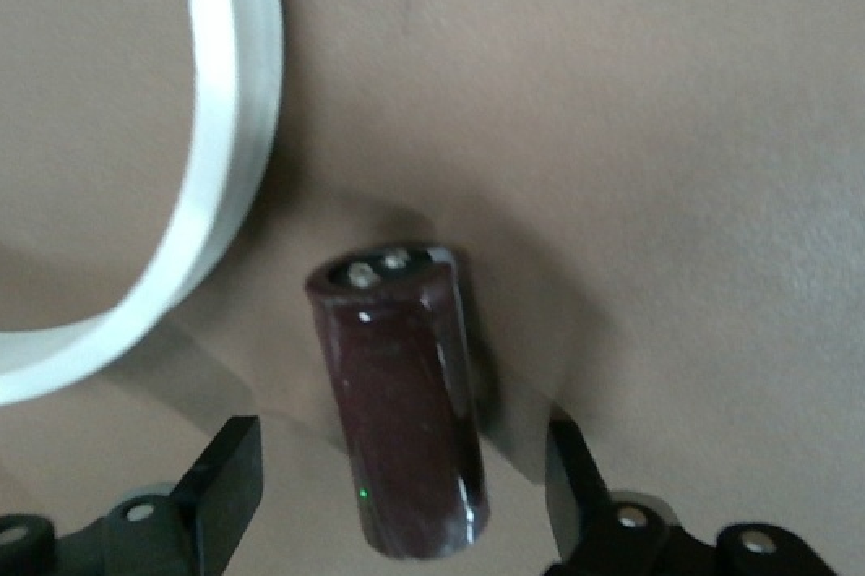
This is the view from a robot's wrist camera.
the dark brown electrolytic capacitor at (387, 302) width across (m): 0.025
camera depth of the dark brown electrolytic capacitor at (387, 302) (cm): 11.2
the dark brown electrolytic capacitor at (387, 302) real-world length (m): 0.063
